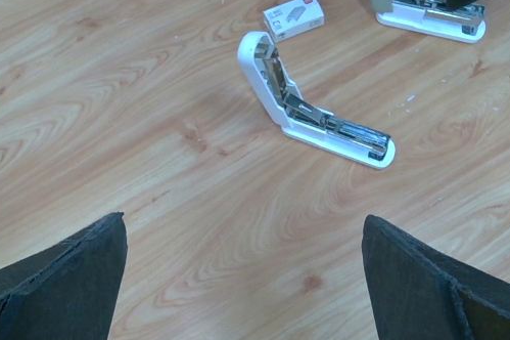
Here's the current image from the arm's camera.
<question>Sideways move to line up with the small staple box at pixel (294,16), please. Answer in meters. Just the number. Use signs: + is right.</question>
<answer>+0.048</answer>
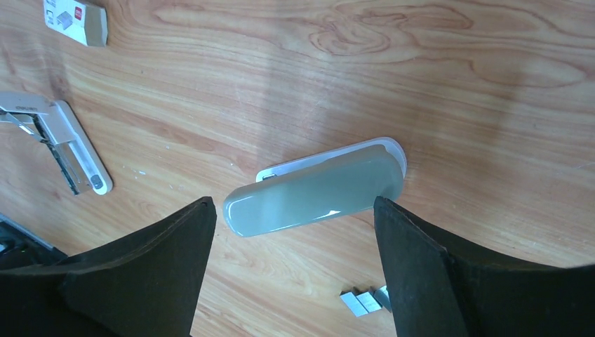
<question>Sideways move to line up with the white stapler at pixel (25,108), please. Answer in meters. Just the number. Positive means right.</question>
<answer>-0.245</answer>
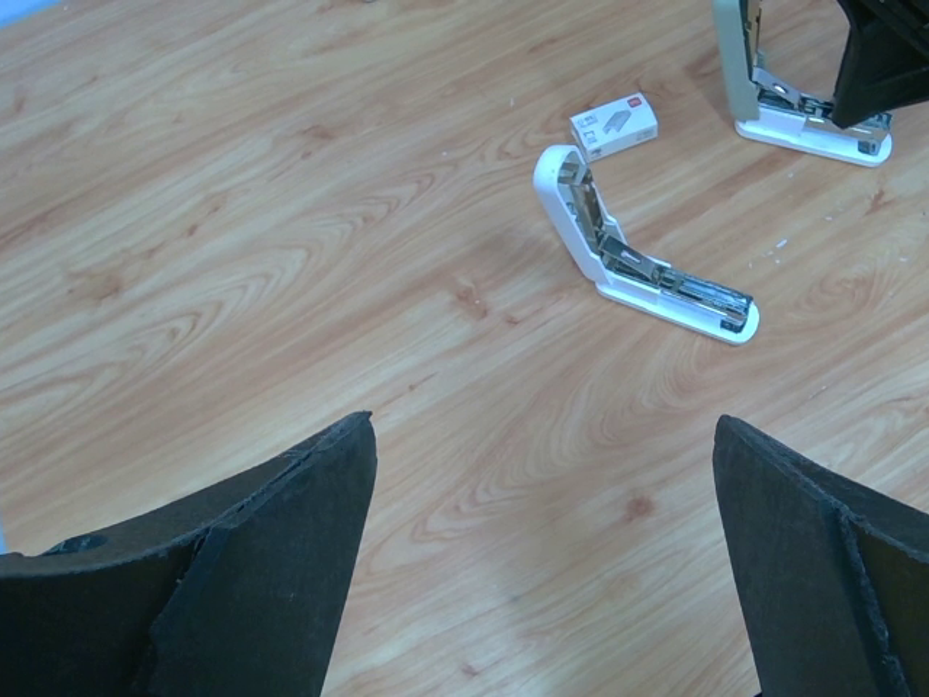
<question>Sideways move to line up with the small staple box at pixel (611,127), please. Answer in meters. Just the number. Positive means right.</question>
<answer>+0.044</answer>
